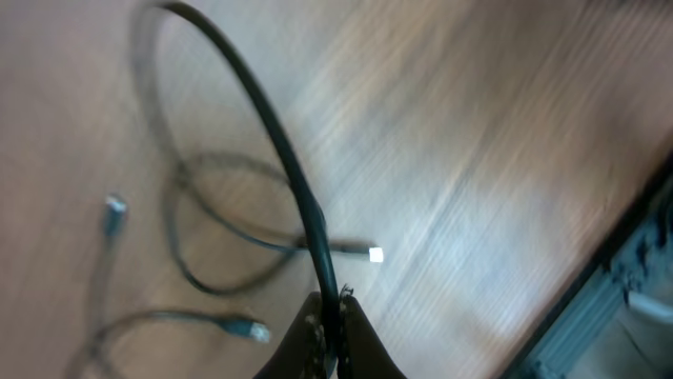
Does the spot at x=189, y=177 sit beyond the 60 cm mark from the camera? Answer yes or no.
no
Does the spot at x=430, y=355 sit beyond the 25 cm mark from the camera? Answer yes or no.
yes
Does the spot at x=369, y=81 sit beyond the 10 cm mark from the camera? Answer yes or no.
yes
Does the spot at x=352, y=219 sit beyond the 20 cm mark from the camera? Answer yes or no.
yes
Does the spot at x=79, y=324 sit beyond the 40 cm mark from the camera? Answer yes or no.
no
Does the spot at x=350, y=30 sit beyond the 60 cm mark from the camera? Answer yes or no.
no
